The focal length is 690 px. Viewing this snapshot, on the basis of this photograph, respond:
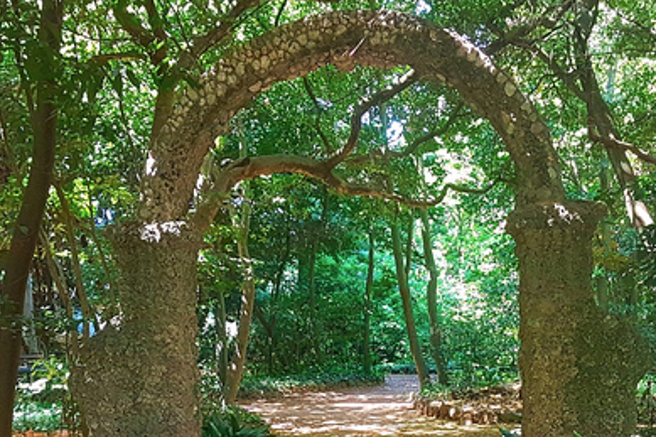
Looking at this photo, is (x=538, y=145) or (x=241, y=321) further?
(x=241, y=321)

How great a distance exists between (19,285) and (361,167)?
4.73m

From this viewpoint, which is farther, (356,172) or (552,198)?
(356,172)

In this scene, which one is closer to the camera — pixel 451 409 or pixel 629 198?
pixel 629 198

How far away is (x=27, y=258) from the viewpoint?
4009mm

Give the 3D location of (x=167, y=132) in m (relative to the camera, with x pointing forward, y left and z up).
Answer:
(4.43, 0.99, 0.52)

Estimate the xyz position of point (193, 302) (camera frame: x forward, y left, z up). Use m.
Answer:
(4.37, 0.85, -0.54)

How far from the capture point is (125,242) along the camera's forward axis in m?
4.30

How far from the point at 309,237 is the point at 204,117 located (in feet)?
47.8

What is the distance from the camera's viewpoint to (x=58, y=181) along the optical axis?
15.3ft

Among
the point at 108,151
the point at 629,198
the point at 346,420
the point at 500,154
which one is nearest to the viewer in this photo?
the point at 629,198

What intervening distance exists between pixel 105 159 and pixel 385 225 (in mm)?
11577

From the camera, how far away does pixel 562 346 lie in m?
3.96

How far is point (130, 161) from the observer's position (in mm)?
7922

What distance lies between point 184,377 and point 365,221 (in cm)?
1438

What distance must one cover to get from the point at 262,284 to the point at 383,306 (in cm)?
524

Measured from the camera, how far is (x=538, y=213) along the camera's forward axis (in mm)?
4056

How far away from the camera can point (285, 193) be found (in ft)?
48.1

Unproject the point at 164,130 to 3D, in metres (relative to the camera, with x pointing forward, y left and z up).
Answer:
(4.44, 1.01, 0.53)

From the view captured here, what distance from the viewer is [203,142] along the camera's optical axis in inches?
176

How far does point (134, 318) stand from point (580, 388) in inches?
107

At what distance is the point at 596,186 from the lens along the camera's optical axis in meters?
12.5

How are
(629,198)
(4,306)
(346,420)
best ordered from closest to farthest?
(4,306) → (629,198) → (346,420)
